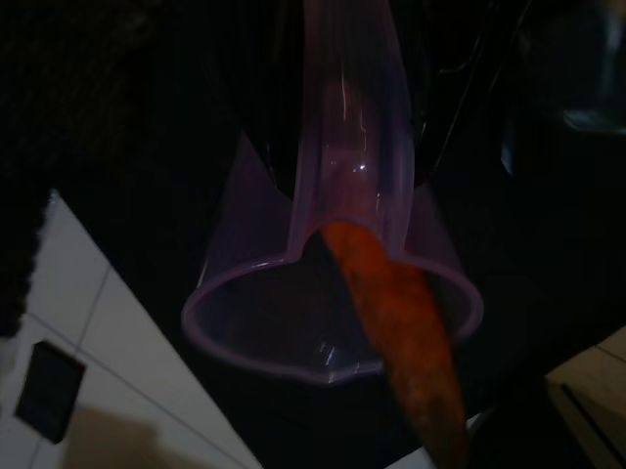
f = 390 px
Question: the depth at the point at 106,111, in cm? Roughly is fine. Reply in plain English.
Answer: The point at 106,111 is at a depth of 72 cm.

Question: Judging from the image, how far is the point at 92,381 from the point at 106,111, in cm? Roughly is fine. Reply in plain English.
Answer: Taking depth into account, the point at 92,381 and the point at 106,111 are 63 cm apart.

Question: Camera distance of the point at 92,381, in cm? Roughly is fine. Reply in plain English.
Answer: The range from the camera to the point at 92,381 is 93 cm.

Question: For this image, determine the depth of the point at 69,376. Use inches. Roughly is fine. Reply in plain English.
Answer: The estimated depth of the point at 69,376 from the camera is 36 in.

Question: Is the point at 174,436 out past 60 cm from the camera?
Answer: yes

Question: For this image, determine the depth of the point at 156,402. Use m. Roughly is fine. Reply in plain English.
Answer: From the lens, the point at 156,402 is about 0.89 m away.

